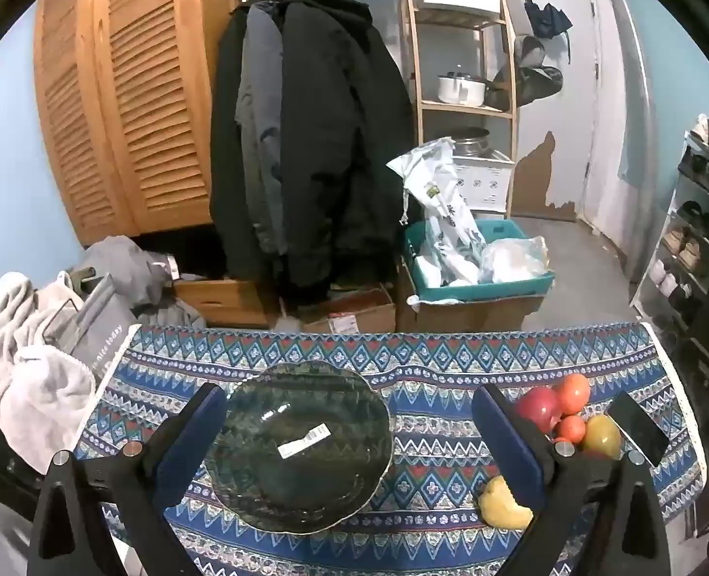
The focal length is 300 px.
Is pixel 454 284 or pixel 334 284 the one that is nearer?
pixel 454 284

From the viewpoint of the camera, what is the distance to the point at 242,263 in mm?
714

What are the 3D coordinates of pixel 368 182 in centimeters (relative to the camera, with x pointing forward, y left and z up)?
(66.3, -3.4, 24.5)

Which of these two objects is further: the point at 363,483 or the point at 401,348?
the point at 401,348

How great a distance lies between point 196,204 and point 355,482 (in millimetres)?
767

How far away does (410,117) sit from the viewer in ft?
2.384

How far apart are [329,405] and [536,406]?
28.2 cm

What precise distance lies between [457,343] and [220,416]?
0.419m

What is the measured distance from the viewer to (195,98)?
53.6 cm

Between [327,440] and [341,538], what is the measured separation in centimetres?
13.9

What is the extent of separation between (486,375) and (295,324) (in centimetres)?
73.2

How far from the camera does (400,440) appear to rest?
1.081 feet

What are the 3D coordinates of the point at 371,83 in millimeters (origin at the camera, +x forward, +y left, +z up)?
(552, -40, 457)

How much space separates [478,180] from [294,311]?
2.405ft

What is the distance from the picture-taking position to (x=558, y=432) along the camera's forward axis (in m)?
0.314

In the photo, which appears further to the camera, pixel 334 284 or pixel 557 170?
pixel 557 170

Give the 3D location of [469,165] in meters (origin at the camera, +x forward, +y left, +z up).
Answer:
(0.745, -0.325, 0.345)

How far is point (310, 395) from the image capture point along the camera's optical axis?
1.320 feet

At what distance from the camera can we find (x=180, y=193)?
0.702m

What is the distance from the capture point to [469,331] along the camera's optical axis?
0.694 metres

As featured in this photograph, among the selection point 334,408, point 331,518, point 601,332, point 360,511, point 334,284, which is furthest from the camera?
point 334,284

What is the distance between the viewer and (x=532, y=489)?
0.181ft

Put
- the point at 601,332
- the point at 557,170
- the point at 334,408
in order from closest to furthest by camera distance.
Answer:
the point at 334,408 → the point at 601,332 → the point at 557,170
